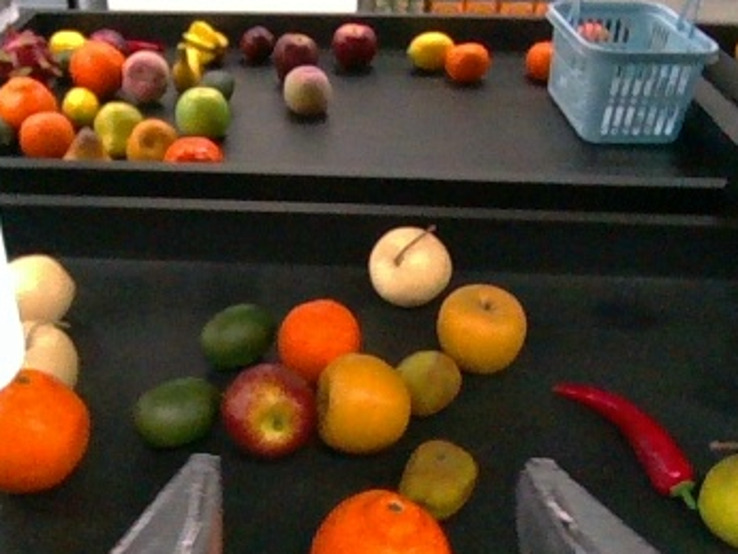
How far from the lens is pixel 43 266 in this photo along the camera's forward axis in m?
0.842

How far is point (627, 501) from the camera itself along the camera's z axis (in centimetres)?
71.6

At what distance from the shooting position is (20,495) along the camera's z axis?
671mm

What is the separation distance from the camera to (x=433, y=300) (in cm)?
96.8

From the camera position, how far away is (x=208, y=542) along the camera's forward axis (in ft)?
0.281

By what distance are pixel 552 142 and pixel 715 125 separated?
0.239 metres

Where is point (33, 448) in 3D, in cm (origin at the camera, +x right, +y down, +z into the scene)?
(-26.1, 13.3, 63.7)

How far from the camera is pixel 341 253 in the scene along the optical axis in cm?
101.1

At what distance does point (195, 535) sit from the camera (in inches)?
3.17

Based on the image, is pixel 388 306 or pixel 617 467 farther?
pixel 388 306

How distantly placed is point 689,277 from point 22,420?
767 mm

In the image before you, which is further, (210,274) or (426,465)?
(210,274)

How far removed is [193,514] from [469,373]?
78.0cm

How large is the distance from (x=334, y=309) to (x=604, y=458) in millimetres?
277

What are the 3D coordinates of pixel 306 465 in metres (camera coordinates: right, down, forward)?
(-0.053, 0.161, 0.721)

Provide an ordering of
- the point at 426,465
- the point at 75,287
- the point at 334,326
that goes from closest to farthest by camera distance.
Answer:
the point at 426,465 < the point at 334,326 < the point at 75,287

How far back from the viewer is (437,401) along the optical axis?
0.780 meters

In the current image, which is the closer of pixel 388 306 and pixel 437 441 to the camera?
pixel 437 441

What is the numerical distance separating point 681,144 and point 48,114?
1003 millimetres

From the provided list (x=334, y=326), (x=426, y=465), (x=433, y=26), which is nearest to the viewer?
(x=426, y=465)

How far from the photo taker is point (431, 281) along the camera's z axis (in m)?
0.929

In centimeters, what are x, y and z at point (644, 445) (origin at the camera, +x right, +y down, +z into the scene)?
(23.6, 14.6, 75.2)

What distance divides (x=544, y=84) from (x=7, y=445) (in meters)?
1.287
